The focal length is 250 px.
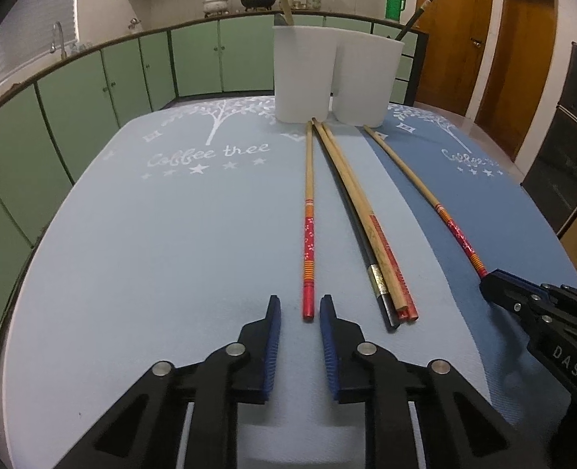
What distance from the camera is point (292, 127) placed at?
10.57 inches

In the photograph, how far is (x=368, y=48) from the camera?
0.653 ft

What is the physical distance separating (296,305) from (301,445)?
7.4 cm

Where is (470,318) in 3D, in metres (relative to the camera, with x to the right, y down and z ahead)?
(0.114, 0.052, 0.116)

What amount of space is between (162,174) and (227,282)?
14.1cm

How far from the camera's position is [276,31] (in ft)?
0.63

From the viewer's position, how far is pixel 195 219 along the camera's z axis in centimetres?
16.9

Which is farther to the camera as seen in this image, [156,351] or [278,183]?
[278,183]

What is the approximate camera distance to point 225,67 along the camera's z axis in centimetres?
166.7

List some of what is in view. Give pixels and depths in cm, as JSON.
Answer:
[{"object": "counter", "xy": [120, 227], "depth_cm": 16.4}]

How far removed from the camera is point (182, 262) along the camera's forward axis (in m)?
0.14

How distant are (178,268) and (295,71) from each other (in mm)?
228

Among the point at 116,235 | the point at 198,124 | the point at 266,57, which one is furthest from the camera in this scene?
the point at 266,57

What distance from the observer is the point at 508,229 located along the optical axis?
167 millimetres

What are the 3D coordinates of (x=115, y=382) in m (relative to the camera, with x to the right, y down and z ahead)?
(-0.096, 0.080, 0.091)

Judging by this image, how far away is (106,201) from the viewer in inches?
7.30

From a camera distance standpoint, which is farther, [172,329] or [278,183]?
[278,183]

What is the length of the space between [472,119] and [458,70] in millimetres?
604
